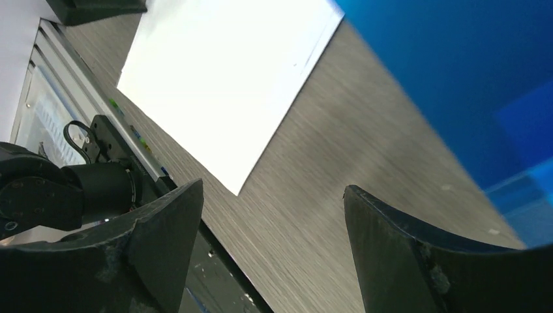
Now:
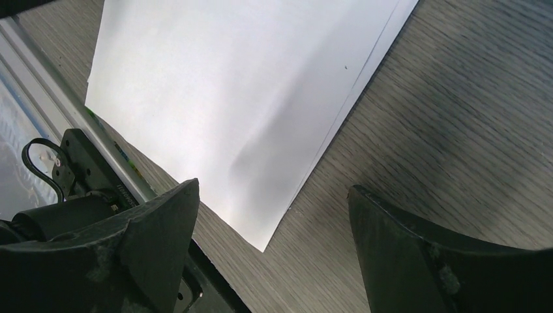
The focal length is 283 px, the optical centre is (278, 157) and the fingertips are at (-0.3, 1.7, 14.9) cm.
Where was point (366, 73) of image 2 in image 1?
[306, 70]
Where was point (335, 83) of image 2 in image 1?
[287, 76]
